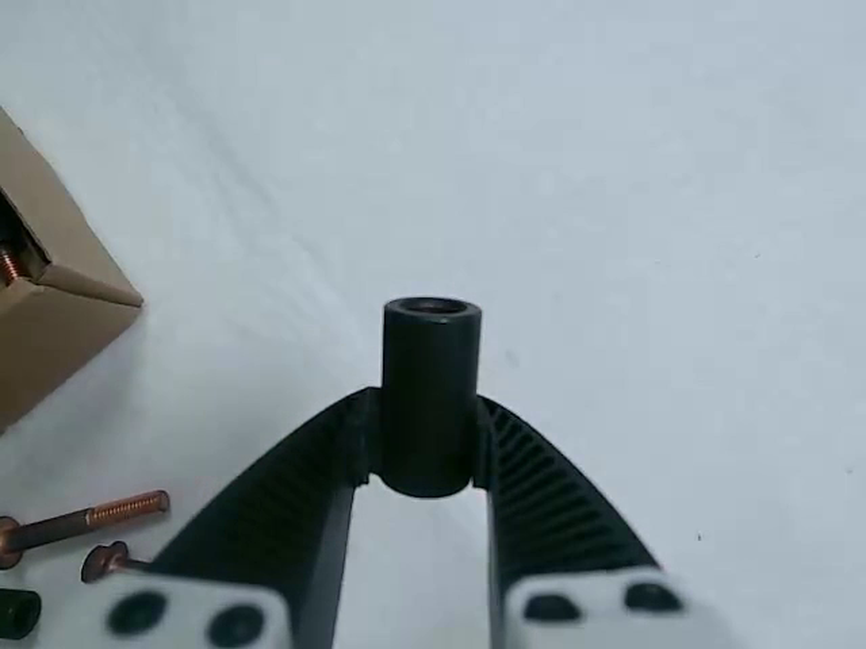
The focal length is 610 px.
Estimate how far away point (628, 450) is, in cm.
23.6
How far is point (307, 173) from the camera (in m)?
0.263
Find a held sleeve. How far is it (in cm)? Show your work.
Position in the image: (430, 373)
Edges: (383, 395), (476, 400)
Size in the image = √((476 − 383)² + (400 − 395)²) = 93 px
Actual size ≈ 2.0 cm
Depth = focal length × actual size ÷ size in the image = 610 × 2.0 ÷ 93 = 13.1 cm
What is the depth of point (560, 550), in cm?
8.8
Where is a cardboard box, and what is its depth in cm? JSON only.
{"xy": [48, 333], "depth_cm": 22.5}
